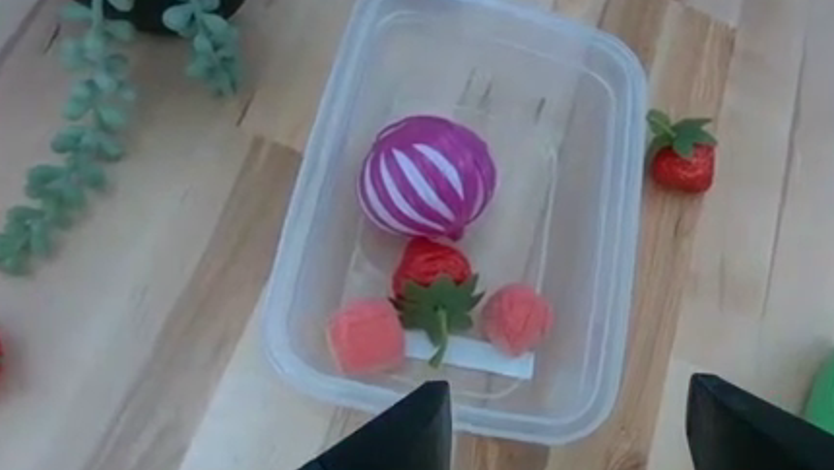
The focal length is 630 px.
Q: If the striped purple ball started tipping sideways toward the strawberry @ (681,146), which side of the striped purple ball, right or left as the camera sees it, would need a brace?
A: right
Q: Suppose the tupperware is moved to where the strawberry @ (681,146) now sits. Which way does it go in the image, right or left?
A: right
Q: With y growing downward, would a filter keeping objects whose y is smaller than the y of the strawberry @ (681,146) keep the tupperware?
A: yes
